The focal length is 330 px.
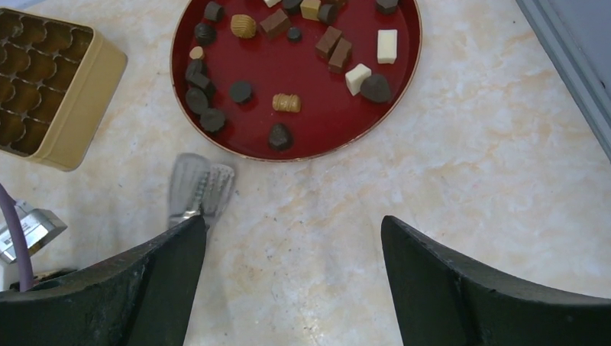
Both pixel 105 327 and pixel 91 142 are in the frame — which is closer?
pixel 105 327

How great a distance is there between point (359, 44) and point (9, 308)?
41.0cm

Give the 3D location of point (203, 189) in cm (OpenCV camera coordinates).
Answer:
(-11.6, 1.8, 37.4)

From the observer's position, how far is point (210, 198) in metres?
0.376

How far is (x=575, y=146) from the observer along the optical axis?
0.337 metres

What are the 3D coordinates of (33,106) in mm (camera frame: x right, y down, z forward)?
(-338, -82, 402)

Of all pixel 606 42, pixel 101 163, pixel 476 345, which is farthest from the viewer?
pixel 101 163

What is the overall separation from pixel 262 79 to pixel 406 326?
1.163ft

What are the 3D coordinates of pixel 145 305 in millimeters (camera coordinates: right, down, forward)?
(-44, 36, 89)

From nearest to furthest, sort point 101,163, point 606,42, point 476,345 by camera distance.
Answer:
point 476,345 < point 606,42 < point 101,163

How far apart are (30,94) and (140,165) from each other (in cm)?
16.5

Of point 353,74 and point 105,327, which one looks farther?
point 353,74

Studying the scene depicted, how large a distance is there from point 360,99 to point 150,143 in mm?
270

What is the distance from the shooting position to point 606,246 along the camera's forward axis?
31.1 cm

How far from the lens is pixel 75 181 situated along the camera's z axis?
0.424 m

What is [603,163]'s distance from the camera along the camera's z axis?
1.079ft

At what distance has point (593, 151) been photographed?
33.3cm

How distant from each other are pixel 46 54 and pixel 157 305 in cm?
47.0

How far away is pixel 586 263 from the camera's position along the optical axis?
12.22 inches

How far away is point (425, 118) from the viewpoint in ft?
1.211

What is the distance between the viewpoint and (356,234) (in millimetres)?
351

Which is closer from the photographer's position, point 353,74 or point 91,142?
point 353,74

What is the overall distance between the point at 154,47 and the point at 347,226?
1.175ft
